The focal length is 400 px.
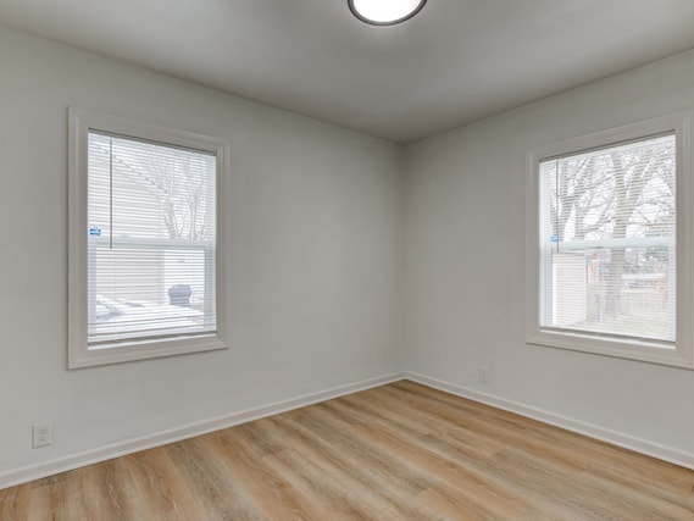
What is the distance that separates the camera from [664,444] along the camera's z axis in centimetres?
268

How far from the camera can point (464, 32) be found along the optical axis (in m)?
2.33

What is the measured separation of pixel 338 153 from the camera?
12.7ft

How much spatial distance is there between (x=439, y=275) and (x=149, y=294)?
271cm

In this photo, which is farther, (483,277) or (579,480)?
(483,277)

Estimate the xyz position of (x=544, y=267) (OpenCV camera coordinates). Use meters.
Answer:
(1.62, 0.06, 3.33)

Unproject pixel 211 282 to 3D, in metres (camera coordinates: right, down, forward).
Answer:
(-1.05, 0.17, 3.03)

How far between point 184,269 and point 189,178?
2.21 ft

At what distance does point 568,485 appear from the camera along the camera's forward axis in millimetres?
2342

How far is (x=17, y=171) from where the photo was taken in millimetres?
2225

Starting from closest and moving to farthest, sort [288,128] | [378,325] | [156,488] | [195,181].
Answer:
1. [156,488]
2. [195,181]
3. [288,128]
4. [378,325]

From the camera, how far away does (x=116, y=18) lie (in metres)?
2.15

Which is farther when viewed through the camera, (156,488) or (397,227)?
(397,227)

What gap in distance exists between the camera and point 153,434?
2.69m

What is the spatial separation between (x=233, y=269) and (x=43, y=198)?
131cm

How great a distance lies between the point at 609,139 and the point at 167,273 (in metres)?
3.31

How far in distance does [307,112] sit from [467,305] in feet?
7.65

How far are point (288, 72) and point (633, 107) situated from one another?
2.41 metres

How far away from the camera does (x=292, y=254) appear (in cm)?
352

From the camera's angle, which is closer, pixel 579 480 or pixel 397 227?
pixel 579 480

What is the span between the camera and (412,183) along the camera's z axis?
4.41 m

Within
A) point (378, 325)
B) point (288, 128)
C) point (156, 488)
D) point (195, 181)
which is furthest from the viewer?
point (378, 325)

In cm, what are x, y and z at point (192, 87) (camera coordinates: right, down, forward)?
(-116, -129, 291)
